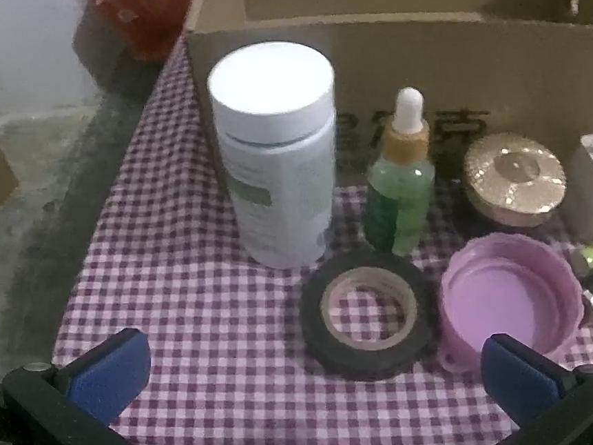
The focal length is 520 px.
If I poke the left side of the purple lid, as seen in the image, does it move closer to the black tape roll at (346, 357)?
No
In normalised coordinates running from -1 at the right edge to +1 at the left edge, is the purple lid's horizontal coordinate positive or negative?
Negative
